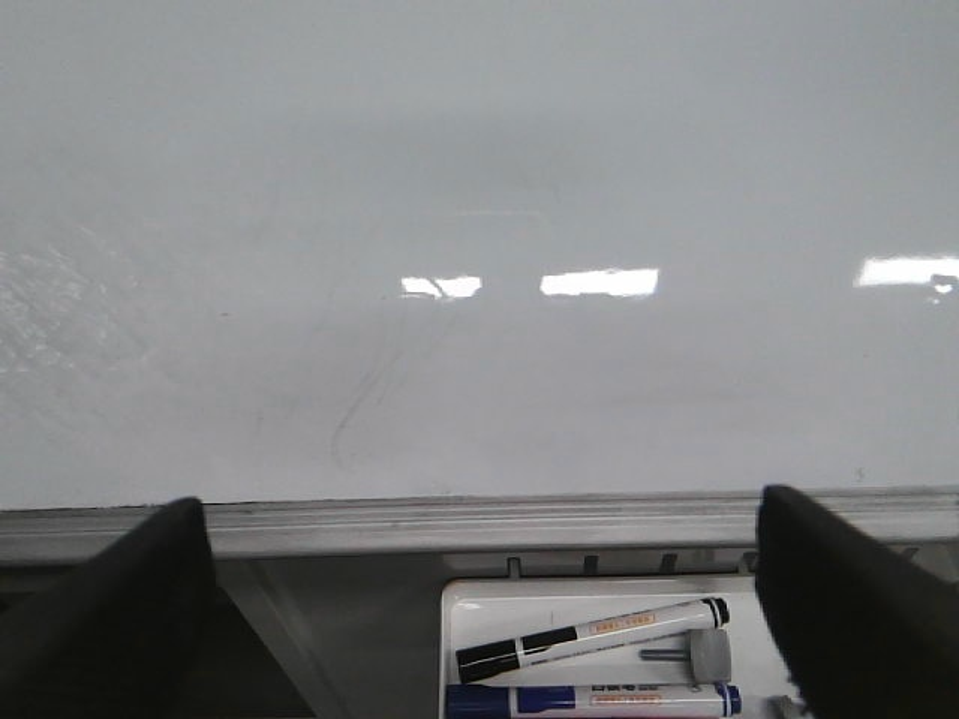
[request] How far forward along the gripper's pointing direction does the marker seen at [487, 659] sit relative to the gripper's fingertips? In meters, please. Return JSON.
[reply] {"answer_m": 0.197}
